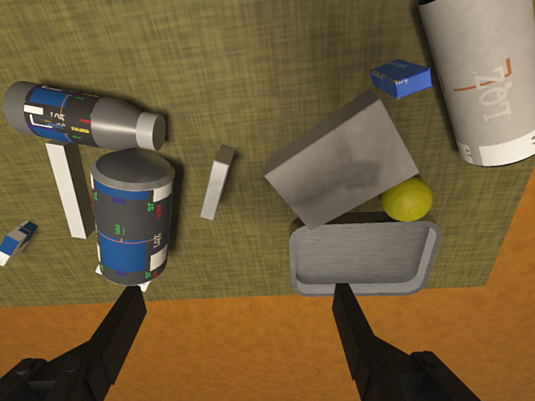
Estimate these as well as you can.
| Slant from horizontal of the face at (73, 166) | 90 degrees |
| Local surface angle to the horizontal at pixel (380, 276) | 0 degrees |
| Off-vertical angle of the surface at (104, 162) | 0 degrees |
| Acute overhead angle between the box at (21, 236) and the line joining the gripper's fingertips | 46 degrees |
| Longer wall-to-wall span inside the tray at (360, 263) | 14 centimetres |
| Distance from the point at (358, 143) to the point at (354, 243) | 13 centimetres |
